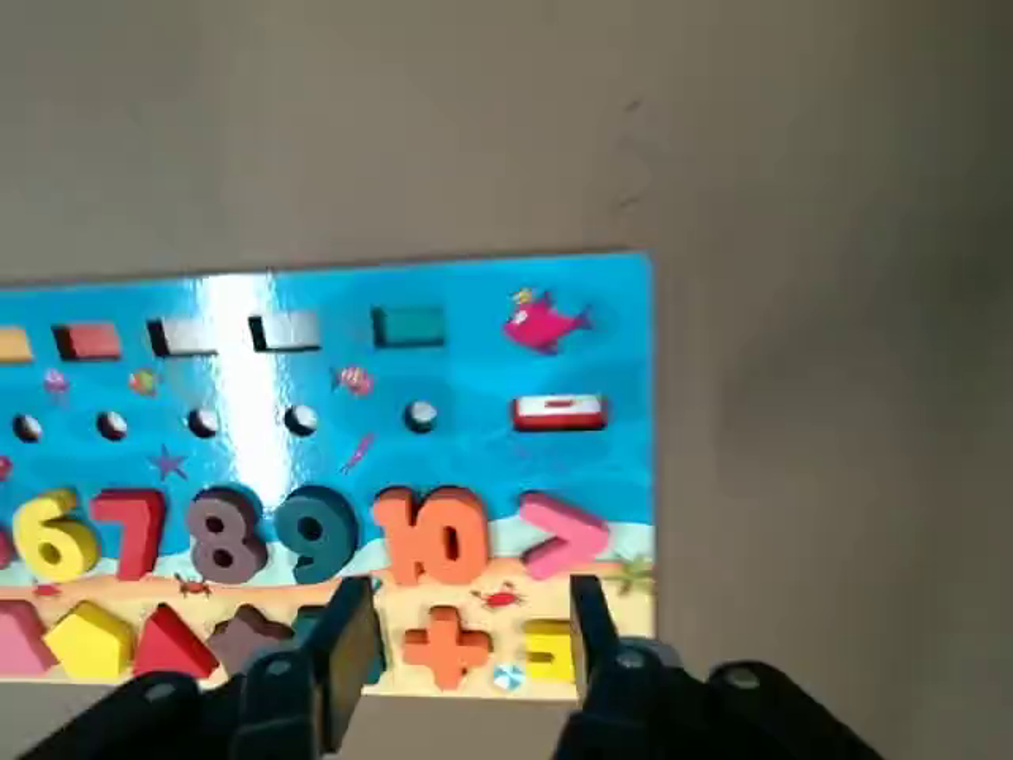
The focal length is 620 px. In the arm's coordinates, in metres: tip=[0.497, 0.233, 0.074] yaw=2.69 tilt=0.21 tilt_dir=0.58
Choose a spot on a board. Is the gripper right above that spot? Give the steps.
Board: pixel (230, 444)
Spot straight below the gripper: (506, 478)
Gap right in the image ≈ -0.105 m
Gap up in the image ≈ 0.009 m
Image right, in the arm's axes = (cos(yaw), sin(yaw)) = (cos(2.69), sin(2.69)) = (-0.900, 0.436)
Image up, in the arm's axes = (-sin(yaw), cos(yaw)) = (-0.436, -0.900)
Move = gap right × image right + gap up × image up = -0.105 × (-0.900, 0.436) + 0.009 × (-0.436, -0.900) = (0.091, -0.054) m
New position = tip + move = (0.497, 0.233) + (0.091, -0.054) = (0.588, 0.179) m
Length of the move = √(0.091² + (-0.054)²) = 0.106 m
Lined up (within 0.02 m)? 0.106 ≥ 0.02, so no
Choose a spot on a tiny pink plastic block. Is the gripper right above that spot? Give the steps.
Tiny pink plastic block: pixel (29, 653)
Spot straight below the gripper: (506, 478)
Gap right in the image ≈ -0.211 m
Gap up in the image ≈ -0.094 m
Image right, in the arm's axes = (cos(yaw), sin(yaw)) = (cos(2.69), sin(2.69)) = (-0.900, 0.436)
Image up, in the arm's axes = (-sin(yaw), cos(yaw)) = (-0.436, -0.900)
Move = gap right × image right + gap up × image up = -0.211 × (-0.900, 0.436) + (-0.094) × (-0.436, -0.900) = (0.231, -0.007) m
New position = tip + move = (0.497, 0.233) + (0.231, -0.007) = (0.728, 0.226) m
Length of the move = √(0.231² + (-0.007)²) = 0.231 m
Lined up (within 0.02 m)? 0.231 ≥ 0.02, so no
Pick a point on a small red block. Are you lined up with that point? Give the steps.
Small red block: pixel (170, 648)
Spot straight below the gripper: (506, 478)
Gap right in the image ≈ -0.143 m
Gap up in the image ≈ -0.084 m
Image right, in the arm's axes = (cos(yaw), sin(yaw)) = (cos(2.69), sin(2.69)) = (-0.900, 0.436)
Image up, in the arm's axes = (-sin(yaw), cos(yaw)) = (-0.436, -0.900)
Move = gap right × image right + gap up × image up = -0.143 × (-0.900, 0.436) + (-0.084) × (-0.436, -0.900) = (0.165, 0.013) m
New position = tip + move = (0.497, 0.233) + (0.165, 0.013) = (0.662, 0.246) m
Length of the move = √(0.165² + 0.013²) = 0.166 m
Lined up (within 0.02 m)? 0.166 ≥ 0.02, so no
